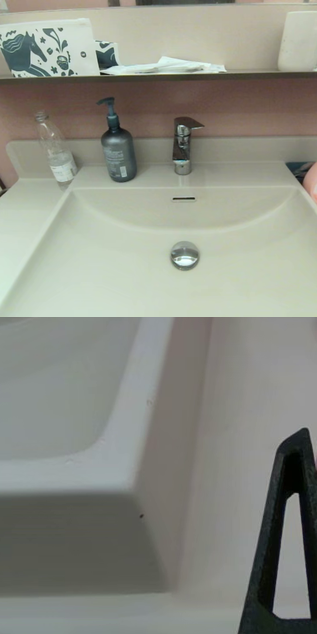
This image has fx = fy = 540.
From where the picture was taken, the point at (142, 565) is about 0.207 m away.
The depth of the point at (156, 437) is 0.217 m.
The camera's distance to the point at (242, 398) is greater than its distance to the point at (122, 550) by 0.089 m.
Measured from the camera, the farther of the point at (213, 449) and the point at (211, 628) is the point at (213, 449).
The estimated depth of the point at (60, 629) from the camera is 0.211 m.
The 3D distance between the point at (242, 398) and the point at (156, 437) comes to 0.092 m.
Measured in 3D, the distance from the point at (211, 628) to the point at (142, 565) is 0.035 m.
